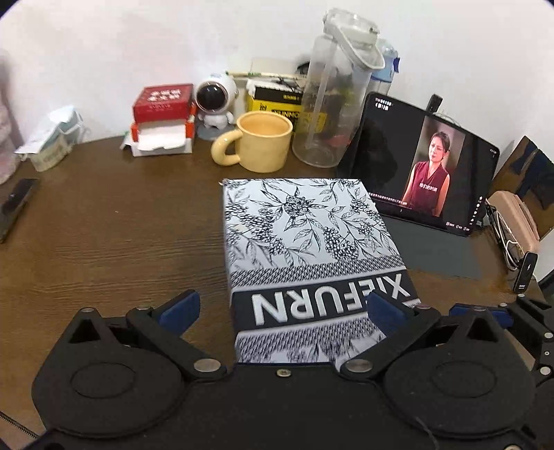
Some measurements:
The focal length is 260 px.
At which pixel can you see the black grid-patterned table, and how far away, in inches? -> black grid-patterned table not visible
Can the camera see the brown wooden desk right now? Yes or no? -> yes
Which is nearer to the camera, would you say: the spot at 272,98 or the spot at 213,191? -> spot at 213,191
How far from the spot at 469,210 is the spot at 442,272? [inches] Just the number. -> 5.9
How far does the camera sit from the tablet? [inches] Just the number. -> 14.5
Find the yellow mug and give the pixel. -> 259,141
